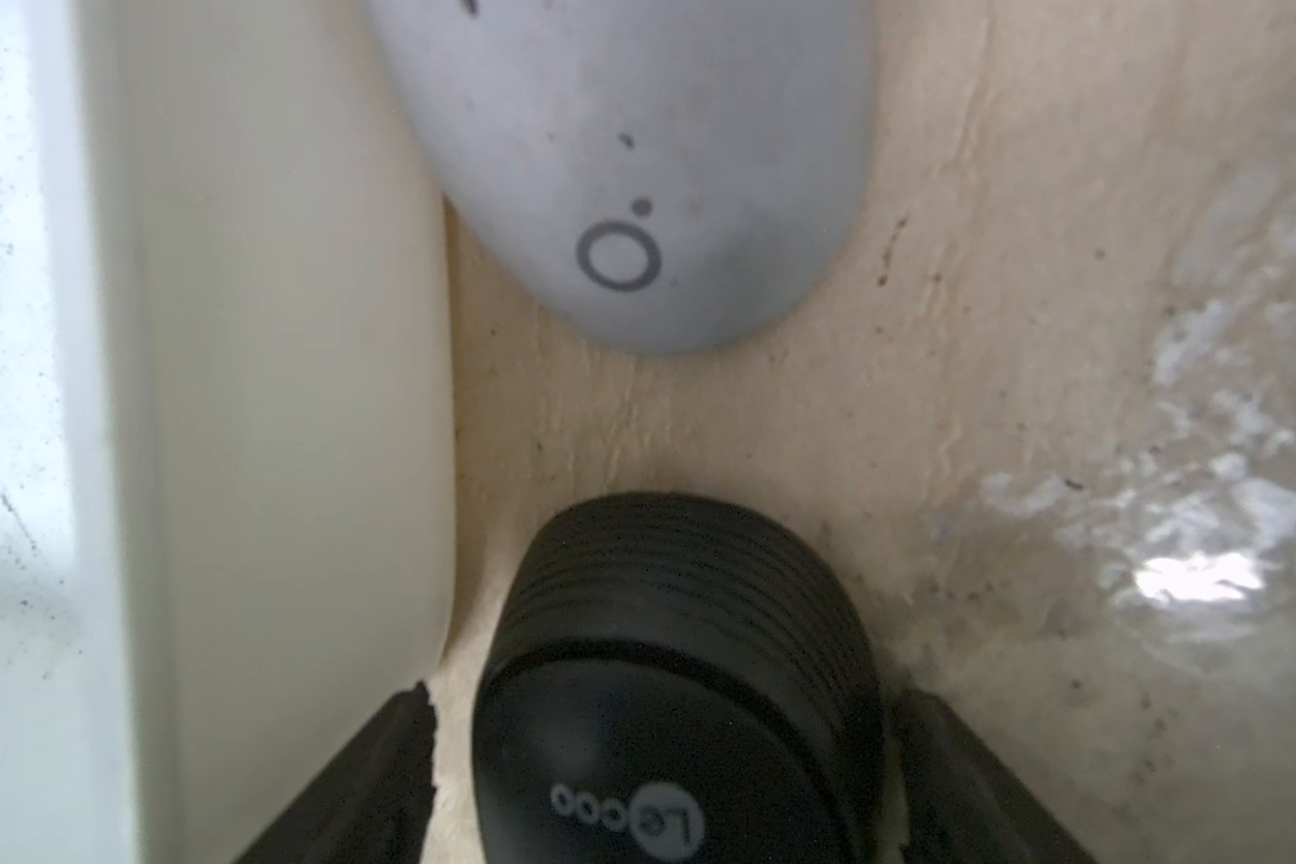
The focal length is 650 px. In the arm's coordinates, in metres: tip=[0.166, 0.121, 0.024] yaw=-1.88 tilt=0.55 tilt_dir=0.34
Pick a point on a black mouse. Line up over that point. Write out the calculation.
Black mouse: pixel (675, 807)
Going straight down, the gripper lands at: (667, 737)
Gap right in the picture ≈ 0.004 m
Gap up in the picture ≈ -0.003 m
Picture right, in the arm's axes = (cos(yaw), sin(yaw)) = (cos(-1.88), sin(-1.88)) = (-0.304, -0.953)
Picture up, in the arm's axes = (-sin(yaw), cos(yaw)) = (0.953, -0.304)
Move = gap right × picture right + gap up × picture up = 0.004 × (-0.304, -0.953) + (-0.003) × (0.953, -0.304) = (-0.004, -0.003) m
New position = tip + move = (0.166, 0.121) + (-0.004, -0.003) = (0.162, 0.118) m
Distance to move = √((-0.004)² + (-0.003)²) = 0.005 m
Lined up to begin with (within 0.02 m)? 0.005 < 0.02, so yes
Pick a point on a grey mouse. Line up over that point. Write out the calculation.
Grey mouse: pixel (612, 92)
Going straight down, the gripper lands at: (667, 737)
Gap right in the picture ≈ 0.000 m
Gap up in the picture ≈ 0.080 m
Picture right, in the arm's axes = (cos(yaw), sin(yaw)) = (cos(-1.88), sin(-1.88)) = (-0.304, -0.953)
Picture up, in the arm's axes = (-sin(yaw), cos(yaw)) = (0.953, -0.304)
Move = gap right × picture right + gap up × picture up = 0.000 × (-0.304, -0.953) + 0.080 × (0.953, -0.304) = (0.076, -0.024) m
New position = tip + move = (0.166, 0.121) + (0.076, -0.024) = (0.242, 0.097) m
Distance to move = √(0.076² + (-0.024)²) = 0.080 m
Lined up to begin with (within 0.02 m)? 0.080 ≥ 0.02, so no
